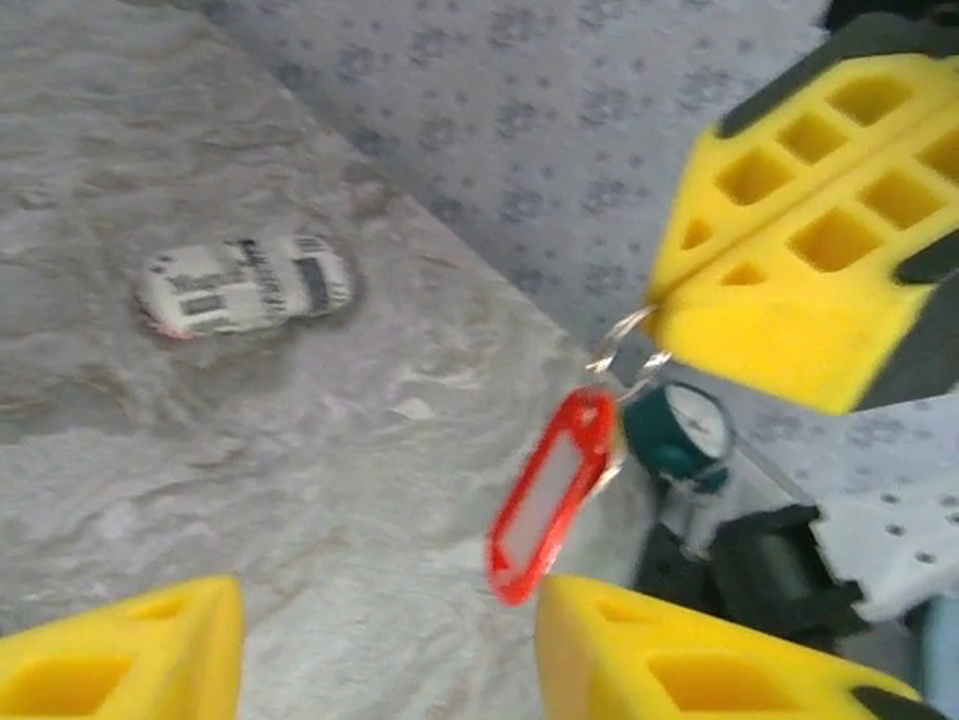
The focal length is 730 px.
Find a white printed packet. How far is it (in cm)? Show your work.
Position in the image: (245, 284)
Opposite edges: (238, 240), (252, 331)
Apparent size = sqrt((252 - 238)^2 + (331 - 240)^2) = 92 px
Physical size: about 6.3 cm
Depth = focal length * physical size / apparent size = 730 * 6.3 / 92 = 50.0 cm
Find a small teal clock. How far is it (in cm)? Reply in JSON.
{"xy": [678, 435], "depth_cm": 61.0}
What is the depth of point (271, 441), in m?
0.459
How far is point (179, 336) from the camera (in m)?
0.457
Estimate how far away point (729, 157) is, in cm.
13.2
